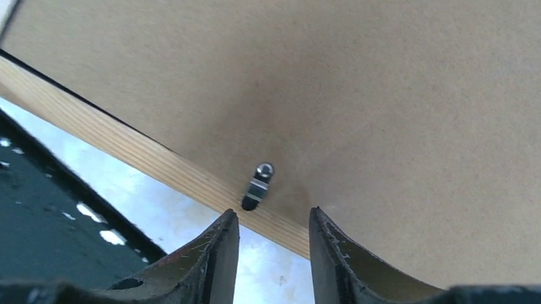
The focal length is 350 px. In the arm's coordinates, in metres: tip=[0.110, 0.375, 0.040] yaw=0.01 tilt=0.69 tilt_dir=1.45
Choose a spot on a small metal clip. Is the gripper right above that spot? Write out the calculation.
Small metal clip: pixel (257, 187)
Spot straight below the gripper: (271, 205)
Error right in the picture ≈ -0.007 m
Error up in the picture ≈ 0.009 m
Picture right, in the arm's axes = (cos(yaw), sin(yaw)) = (cos(0.01), sin(0.01)) = (1.000, 0.010)
Picture up, in the arm's axes = (-sin(yaw), cos(yaw)) = (-0.010, 1.000)
Move = error right × picture right + error up × picture up = -0.007 × (1.000, 0.010) + 0.009 × (-0.010, 1.000) = (-0.007, 0.009) m
New position = tip + move = (0.110, 0.375) + (-0.007, 0.009) = (0.103, 0.384) m
Length of the move = √((-0.007)² + 0.009²) = 0.011 m
Lined up (within 0.02 m)? 0.011 < 0.02, so yes
